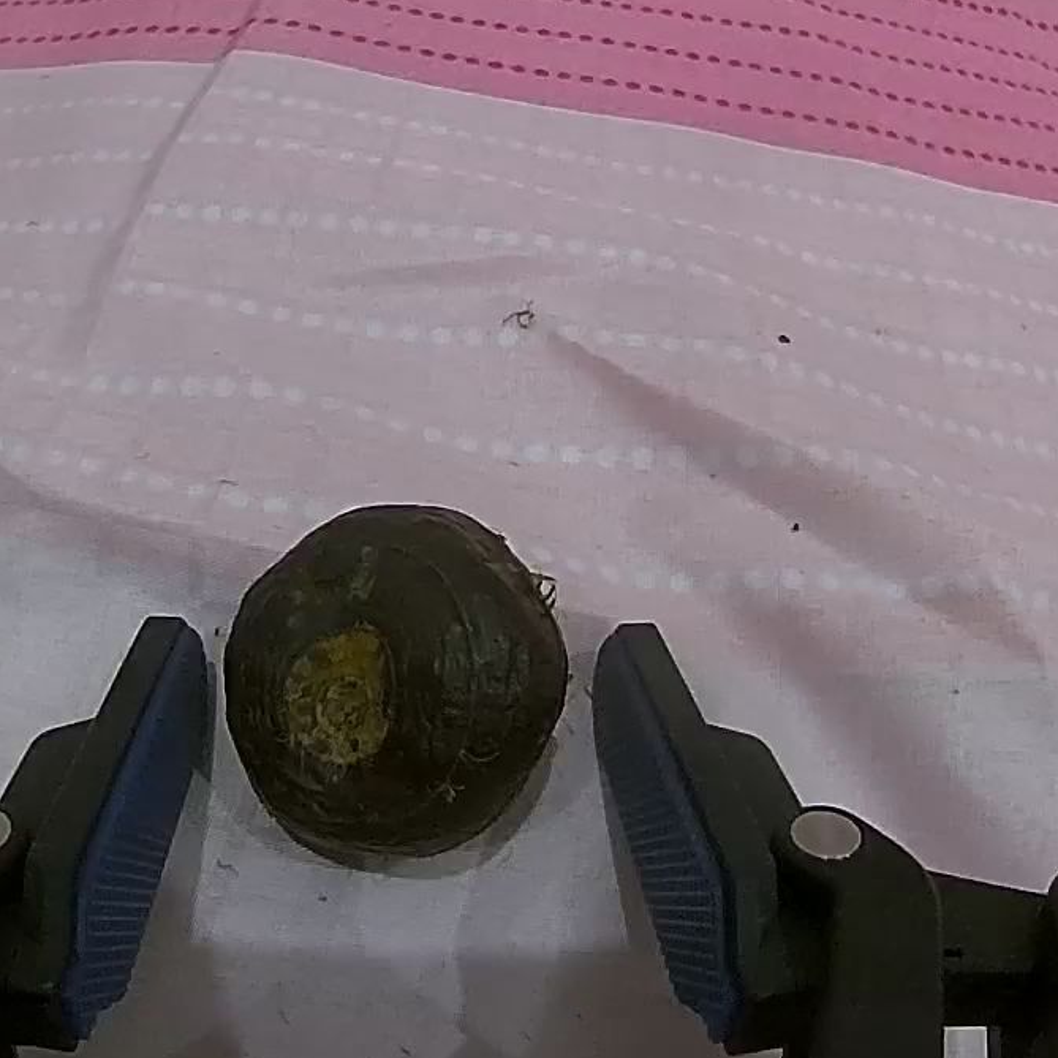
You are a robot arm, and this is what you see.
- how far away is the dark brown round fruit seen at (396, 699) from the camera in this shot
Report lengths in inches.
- 3.8 inches
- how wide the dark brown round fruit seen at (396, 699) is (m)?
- 0.037 metres
